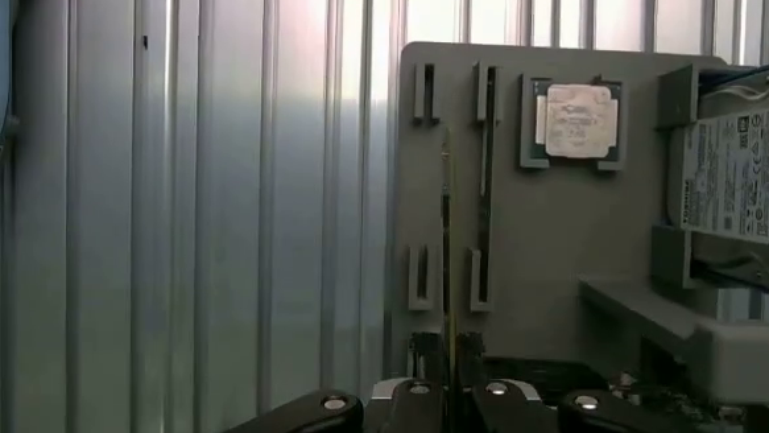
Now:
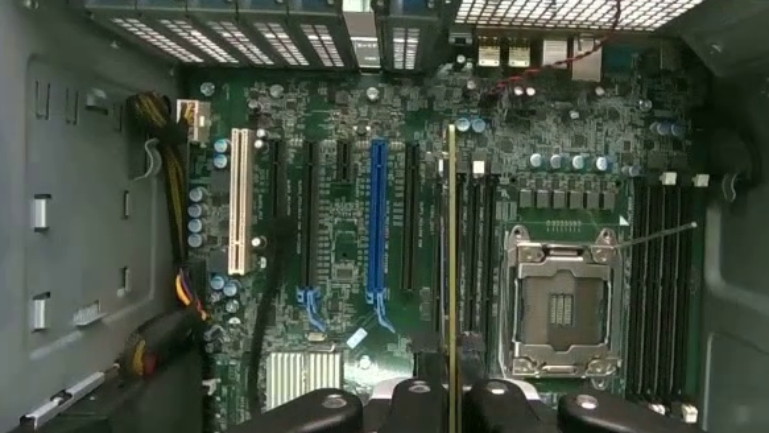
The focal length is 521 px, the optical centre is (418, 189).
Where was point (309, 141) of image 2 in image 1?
out of view
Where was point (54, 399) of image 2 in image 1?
out of view
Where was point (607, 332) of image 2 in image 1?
out of view
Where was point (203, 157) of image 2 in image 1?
out of view
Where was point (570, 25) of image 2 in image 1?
out of view
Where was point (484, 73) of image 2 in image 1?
out of view
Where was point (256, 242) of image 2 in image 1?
out of view
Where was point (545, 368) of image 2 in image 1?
out of view
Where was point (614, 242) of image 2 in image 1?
out of view
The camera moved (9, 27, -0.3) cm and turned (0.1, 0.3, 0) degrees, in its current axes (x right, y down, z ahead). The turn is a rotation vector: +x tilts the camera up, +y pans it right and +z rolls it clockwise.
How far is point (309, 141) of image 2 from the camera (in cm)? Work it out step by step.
In image 1: out of view, so can't triangulate
Depth by eye: about 31.2 cm
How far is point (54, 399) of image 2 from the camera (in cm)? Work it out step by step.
In image 1: out of view, so can't triangulate
Depth by eye: about 20.6 cm
